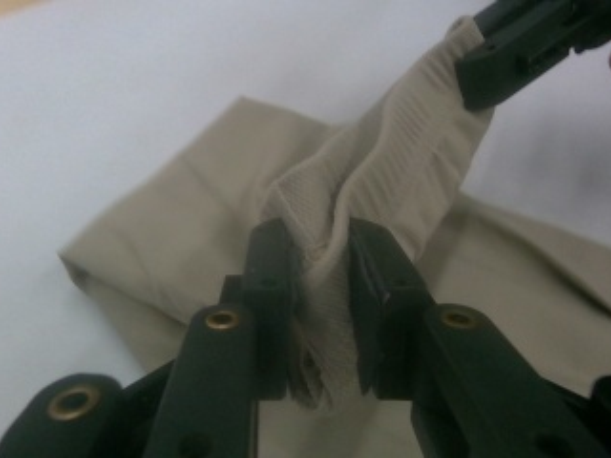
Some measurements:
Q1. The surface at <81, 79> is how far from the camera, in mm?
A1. 276 mm

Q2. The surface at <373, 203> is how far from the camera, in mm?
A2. 118 mm

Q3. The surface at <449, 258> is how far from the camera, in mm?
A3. 212 mm

